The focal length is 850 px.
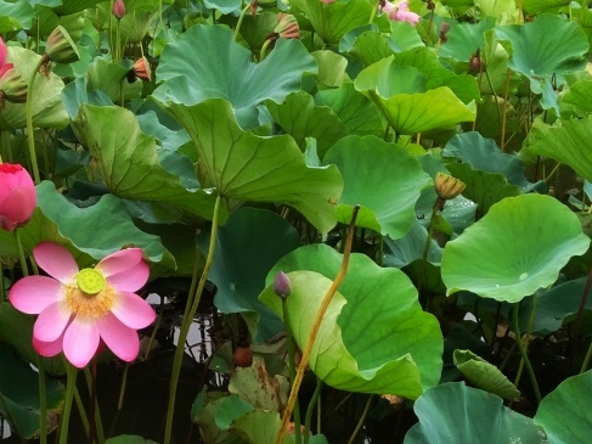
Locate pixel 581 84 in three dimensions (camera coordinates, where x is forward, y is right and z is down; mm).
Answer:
(1443, 464, -221)

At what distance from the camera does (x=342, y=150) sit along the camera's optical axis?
1.22 m

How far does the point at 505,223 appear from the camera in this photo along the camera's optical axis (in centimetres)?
115

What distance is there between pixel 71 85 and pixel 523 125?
45.6 inches

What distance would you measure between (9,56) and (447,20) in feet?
5.61

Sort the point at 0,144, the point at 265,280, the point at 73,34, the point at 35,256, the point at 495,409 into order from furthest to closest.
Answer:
1. the point at 73,34
2. the point at 0,144
3. the point at 265,280
4. the point at 495,409
5. the point at 35,256

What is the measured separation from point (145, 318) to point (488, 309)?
698 millimetres

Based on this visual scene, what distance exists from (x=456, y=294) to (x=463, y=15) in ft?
6.39

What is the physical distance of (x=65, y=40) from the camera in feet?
3.61

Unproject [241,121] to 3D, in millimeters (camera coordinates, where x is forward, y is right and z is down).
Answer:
(1373, -89, -161)

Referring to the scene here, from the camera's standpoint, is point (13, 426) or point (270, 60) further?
point (270, 60)

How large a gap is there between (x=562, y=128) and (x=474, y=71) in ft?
2.27

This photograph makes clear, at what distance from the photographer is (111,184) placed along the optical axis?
111 cm

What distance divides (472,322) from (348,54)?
0.78 metres

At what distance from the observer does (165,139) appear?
4.24 feet

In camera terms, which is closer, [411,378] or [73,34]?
[411,378]

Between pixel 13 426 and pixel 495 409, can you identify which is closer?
pixel 495 409

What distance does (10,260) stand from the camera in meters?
1.16

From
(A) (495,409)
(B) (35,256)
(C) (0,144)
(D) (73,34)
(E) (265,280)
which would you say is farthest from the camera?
(D) (73,34)

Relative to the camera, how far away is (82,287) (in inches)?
28.6

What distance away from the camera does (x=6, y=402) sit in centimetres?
119

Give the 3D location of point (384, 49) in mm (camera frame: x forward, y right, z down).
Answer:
(1843, 185, -362)

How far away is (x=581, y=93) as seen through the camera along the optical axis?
147 cm
